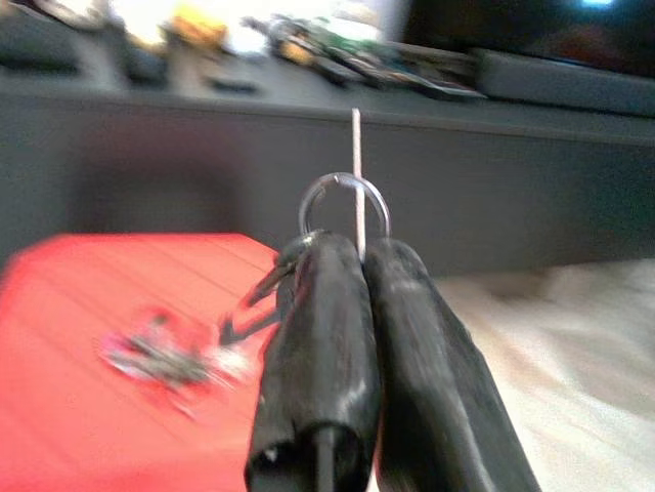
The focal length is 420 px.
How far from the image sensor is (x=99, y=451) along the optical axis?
0.854ft

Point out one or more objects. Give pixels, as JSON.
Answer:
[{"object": "key ring", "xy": [346, 210]}]

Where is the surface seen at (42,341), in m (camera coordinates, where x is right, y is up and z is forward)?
(-0.220, -0.080, 0.317)

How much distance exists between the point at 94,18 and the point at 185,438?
0.684 m

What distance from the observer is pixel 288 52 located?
0.753m

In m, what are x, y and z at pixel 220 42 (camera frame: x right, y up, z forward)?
(-0.188, 0.344, 0.727)

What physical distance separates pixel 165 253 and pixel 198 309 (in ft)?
0.295

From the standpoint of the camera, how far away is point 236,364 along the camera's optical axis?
0.329 metres

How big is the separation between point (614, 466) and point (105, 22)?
1249 mm

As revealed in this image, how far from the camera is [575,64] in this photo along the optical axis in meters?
0.873

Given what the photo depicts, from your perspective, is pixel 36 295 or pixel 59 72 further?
pixel 59 72

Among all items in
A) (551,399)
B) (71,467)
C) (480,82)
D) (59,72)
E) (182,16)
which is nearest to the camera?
(71,467)

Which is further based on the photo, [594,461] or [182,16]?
[594,461]

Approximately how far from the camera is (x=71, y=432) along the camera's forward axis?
0.873ft

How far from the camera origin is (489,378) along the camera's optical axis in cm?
6.0

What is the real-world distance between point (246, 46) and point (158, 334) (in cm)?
53.0

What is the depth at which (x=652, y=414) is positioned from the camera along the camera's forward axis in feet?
3.162

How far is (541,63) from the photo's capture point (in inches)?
32.40
